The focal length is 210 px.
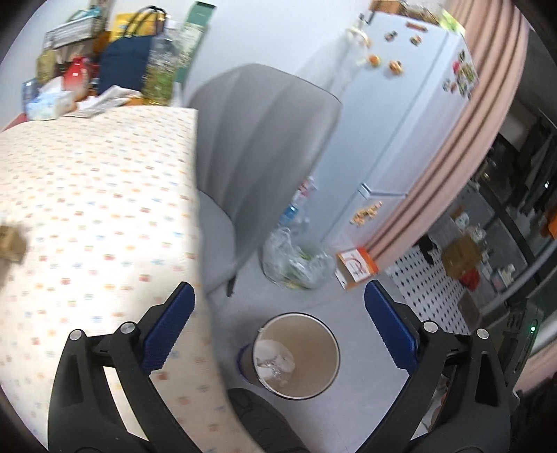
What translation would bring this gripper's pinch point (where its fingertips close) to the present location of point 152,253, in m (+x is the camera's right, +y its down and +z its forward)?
(-0.123, -0.005, 0.052)

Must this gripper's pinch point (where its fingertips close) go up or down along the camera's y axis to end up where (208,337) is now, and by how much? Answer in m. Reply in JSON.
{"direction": "down", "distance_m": 0.066}

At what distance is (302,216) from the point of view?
1130mm

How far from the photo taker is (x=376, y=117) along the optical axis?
2.514ft

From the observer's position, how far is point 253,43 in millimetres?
684

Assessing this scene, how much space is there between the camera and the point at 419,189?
3.366 feet

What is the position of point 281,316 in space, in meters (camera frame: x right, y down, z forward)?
(0.009, 0.240, 0.517)

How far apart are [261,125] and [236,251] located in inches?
14.09

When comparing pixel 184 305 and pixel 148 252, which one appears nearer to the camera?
pixel 184 305

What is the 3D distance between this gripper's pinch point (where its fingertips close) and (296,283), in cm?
96.2

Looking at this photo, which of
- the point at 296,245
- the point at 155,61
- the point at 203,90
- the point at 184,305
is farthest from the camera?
the point at 296,245

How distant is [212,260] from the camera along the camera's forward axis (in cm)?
53.9

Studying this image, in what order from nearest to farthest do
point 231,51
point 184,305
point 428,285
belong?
1. point 184,305
2. point 231,51
3. point 428,285

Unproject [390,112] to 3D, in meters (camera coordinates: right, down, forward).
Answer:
(0.456, -0.451, 0.704)

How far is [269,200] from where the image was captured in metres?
0.489

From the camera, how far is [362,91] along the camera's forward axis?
0.783 metres

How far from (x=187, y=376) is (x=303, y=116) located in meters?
0.518

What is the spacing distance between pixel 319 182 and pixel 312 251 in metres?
0.371

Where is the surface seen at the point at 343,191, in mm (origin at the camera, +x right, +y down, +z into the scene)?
(311, -151, 989)

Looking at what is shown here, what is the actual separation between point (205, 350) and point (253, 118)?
0.581 meters

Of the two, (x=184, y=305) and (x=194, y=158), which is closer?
(x=184, y=305)

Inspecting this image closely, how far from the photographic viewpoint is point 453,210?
6.592ft

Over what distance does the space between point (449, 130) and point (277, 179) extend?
3.437 ft

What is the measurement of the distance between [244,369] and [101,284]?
1.881 feet

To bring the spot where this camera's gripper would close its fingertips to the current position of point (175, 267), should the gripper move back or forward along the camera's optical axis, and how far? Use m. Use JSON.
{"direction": "forward", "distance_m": 0.054}

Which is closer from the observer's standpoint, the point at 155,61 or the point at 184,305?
the point at 184,305

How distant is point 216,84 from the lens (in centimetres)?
54.4
